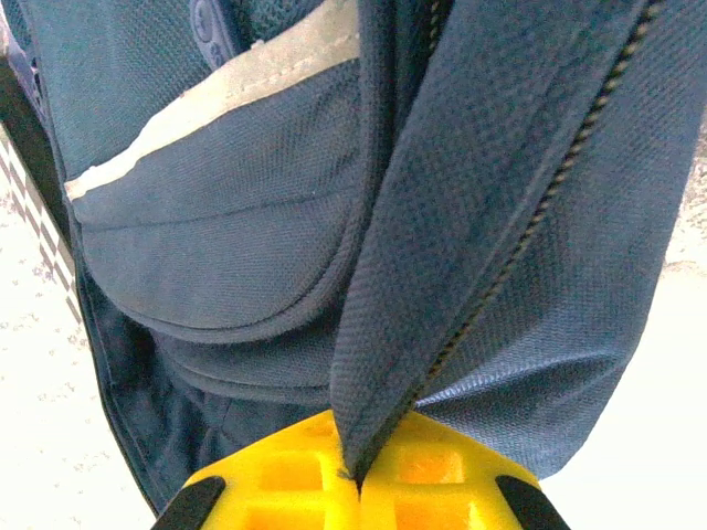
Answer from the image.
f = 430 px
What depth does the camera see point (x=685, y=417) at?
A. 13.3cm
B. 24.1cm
A. 13.3cm
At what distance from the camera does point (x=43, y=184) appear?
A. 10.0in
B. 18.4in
B. 18.4in
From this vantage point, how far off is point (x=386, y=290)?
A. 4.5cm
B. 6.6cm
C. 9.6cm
B. 6.6cm
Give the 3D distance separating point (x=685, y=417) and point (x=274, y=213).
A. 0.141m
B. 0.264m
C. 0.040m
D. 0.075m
A. 0.141m
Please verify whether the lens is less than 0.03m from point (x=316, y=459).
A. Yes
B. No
B. No
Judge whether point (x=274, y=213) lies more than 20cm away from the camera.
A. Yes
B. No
B. No
